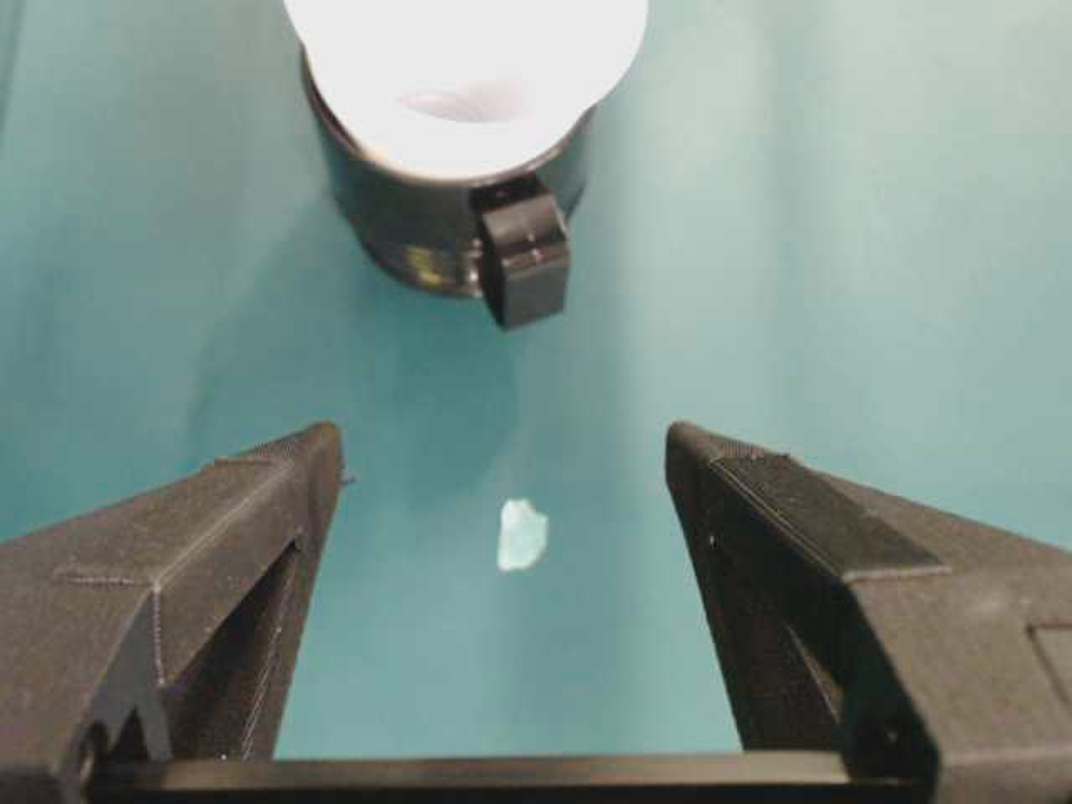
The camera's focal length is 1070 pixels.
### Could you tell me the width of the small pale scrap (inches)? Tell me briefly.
roughly 0.5 in

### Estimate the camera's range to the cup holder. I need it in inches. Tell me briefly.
Looks like 9.9 in.

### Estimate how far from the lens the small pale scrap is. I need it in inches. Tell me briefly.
Close to 10.8 in.

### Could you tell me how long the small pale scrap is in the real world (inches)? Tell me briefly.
Looks like 0.7 in.

